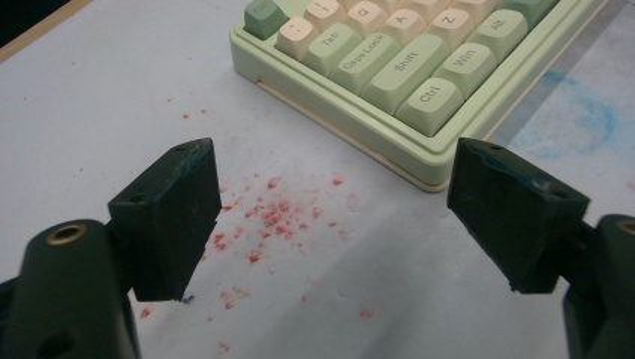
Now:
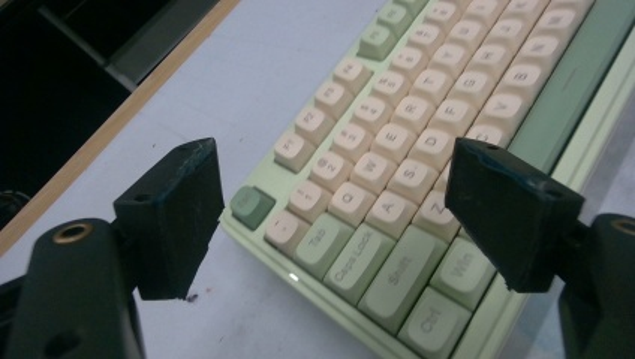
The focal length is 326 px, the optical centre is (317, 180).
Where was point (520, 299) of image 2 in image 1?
[507, 93]
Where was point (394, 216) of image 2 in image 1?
[406, 25]
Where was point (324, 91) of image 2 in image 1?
out of view
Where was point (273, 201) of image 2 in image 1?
[287, 18]
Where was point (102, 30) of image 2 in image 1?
out of view
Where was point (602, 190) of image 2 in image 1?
[589, 42]
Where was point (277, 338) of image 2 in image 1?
[271, 145]
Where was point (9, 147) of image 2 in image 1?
out of view
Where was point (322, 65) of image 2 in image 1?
out of view
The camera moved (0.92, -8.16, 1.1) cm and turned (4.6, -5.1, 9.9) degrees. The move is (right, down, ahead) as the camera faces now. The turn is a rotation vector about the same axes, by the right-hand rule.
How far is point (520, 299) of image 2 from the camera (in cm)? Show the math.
Match in image 1: (507, 93)
Lens distortion: small
Without the rotation = (507, 93) rotated by (-4.6, 5.1, -9.9) degrees = (526, 82)
Shift in y = 82 - 299 = -217 px
Pixels from centre = 82 - 180 = -98 px
Depth = (focal length * move down - pixels from centre * move ahead) / shift = (326 * (-8.16) - (-98) * 1.1) / (-217) = (-2660.16 - (-107.8)) / (-217) = -2552.36 / (-217) = 11.8 cm
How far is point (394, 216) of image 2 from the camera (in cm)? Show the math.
Match in image 1: (406, 25)
Lens distortion: small
Without the rotation = (406, 25) rotated by (-4.6, 5.1, -9.9) degrees = (408, 37)
Shift in y = 37 - 216 = -179 px
Pixels from centre = 37 - 180 = -143 px
Depth = (focal length * move down - pixels from centre * move ahead) / shift = (326 * (-8.16) - (-143) * 1.1) / (-179) = (-2660.16 - (-157.3)) / (-179) = -2502.86 / (-179) = 14.0 cm
